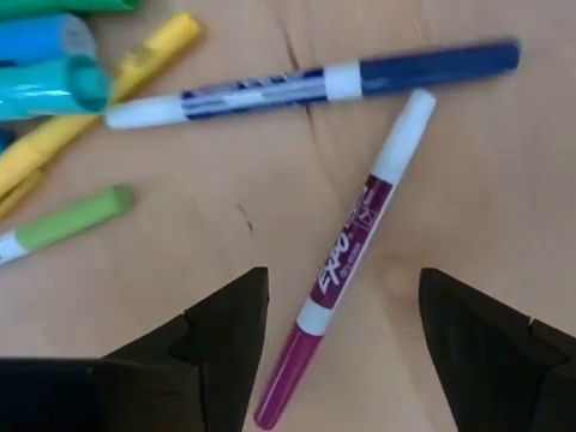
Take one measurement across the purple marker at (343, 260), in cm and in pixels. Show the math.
True size ≈ 1.0 cm
Edge pixels: (330, 253), (357, 267)
Size in the image = √((357 - 330)² + (267 - 253)²) = 30 px
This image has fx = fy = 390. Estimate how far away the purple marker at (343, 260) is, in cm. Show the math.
Distance = focal length · true size / size in the image = 390 · 1.0 / 30 = 13.0 cm
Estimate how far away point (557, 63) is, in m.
0.12
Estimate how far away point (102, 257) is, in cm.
15.8
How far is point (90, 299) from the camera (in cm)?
16.2
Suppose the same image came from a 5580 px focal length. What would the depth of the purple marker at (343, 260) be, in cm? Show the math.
Distance = focal length · true size / size in the image = 5580 · 1.0 / 30 = 186.0 cm
